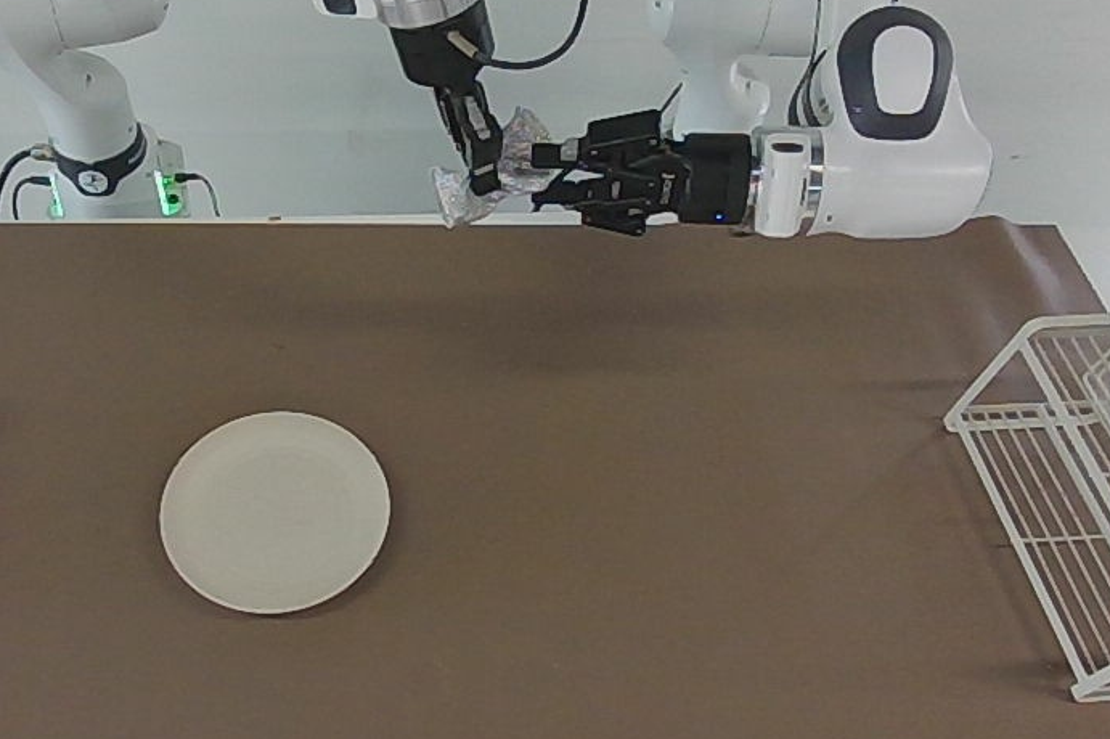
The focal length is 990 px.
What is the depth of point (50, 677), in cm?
89.9
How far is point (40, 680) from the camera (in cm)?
89.8
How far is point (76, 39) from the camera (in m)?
1.128
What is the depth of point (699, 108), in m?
1.244
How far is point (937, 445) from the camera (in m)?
1.061
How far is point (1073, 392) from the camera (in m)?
0.920
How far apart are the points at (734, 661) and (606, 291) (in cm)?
46.8
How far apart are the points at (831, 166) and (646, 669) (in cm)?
46.8
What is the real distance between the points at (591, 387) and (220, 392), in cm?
41.3
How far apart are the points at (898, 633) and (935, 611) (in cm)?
4.9
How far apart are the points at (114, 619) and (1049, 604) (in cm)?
88.8
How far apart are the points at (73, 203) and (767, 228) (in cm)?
95.0
